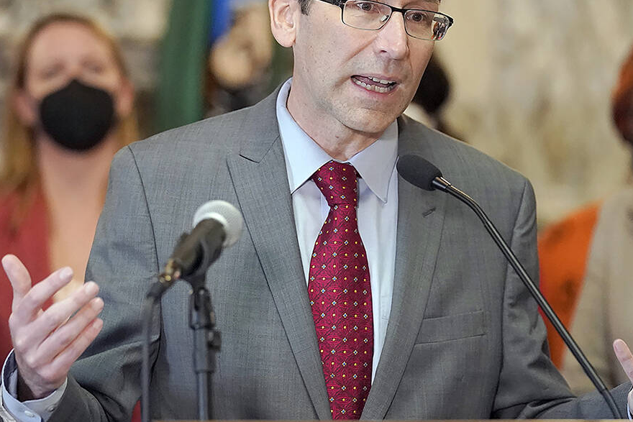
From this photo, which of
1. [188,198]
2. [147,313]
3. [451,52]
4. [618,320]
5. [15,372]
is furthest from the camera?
[451,52]

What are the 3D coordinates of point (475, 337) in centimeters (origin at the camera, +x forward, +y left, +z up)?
(419, -30, -24)

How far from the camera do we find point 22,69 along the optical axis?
289 inches

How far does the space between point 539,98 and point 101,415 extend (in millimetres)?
5504

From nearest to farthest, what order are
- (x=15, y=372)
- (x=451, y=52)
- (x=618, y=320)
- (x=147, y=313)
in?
(x=147, y=313)
(x=15, y=372)
(x=618, y=320)
(x=451, y=52)

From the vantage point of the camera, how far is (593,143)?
9004 millimetres

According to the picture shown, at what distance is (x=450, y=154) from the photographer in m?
4.57

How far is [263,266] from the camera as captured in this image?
403 centimetres

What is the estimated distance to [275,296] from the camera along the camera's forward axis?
3.99 m

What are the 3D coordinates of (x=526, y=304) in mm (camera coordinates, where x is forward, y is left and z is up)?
(4388, -416, -185)

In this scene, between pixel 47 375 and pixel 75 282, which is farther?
pixel 75 282

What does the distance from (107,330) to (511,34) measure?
5368 millimetres

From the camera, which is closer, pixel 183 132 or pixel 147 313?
pixel 147 313

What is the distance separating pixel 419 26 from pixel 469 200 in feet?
1.47

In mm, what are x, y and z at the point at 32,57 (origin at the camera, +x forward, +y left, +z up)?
(7300, 937, 507)

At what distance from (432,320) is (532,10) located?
5.05m

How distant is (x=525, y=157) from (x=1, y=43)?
218 cm

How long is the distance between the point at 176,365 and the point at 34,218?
3069 millimetres

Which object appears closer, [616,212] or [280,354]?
[280,354]

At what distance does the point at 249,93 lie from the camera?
27.1ft

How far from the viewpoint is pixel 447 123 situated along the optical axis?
827 centimetres

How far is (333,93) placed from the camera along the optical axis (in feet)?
13.5

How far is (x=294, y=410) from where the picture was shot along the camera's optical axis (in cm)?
389
